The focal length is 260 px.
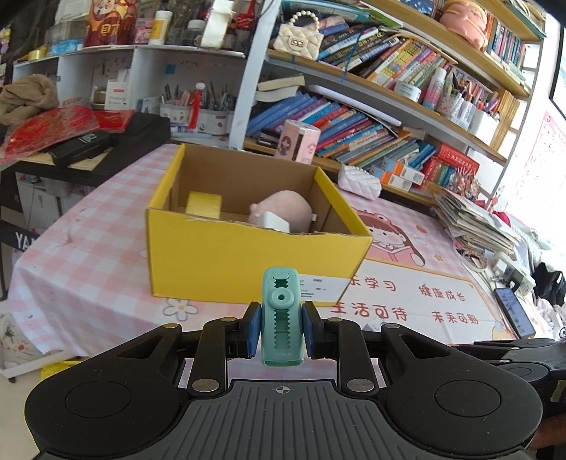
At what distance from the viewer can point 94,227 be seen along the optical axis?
0.337 m

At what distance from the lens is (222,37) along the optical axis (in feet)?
1.679

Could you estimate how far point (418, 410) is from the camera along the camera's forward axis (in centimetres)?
4.7

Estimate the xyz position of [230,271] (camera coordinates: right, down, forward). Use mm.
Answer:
(-57, 29, 276)

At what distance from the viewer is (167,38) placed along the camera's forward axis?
0.609 metres

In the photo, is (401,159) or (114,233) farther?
(401,159)

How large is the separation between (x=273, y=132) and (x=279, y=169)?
0.394 metres

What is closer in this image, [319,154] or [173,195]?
[173,195]

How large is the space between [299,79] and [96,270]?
0.717m

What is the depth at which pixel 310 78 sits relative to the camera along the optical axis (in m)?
0.696

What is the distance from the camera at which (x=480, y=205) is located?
87.7 cm

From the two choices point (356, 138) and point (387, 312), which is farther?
point (356, 138)

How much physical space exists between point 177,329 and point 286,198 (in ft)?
1.126

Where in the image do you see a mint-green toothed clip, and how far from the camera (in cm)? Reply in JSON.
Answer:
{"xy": [282, 316], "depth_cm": 12.7}

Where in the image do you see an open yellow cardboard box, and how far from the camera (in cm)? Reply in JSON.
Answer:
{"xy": [247, 262], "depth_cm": 27.2}

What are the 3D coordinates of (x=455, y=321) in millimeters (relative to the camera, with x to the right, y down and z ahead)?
(310, 140, 393)

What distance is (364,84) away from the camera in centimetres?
62.2

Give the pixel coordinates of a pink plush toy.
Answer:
[281,209]

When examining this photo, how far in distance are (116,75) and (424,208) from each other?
137.0cm

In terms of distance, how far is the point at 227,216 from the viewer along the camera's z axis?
461 millimetres
